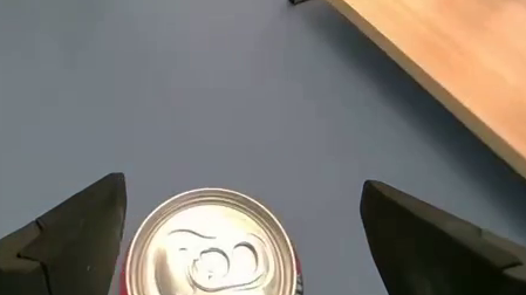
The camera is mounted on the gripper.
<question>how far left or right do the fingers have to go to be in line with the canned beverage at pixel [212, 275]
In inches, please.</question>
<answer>For the canned beverage at pixel [212, 275]: 0.4 inches left.</answer>
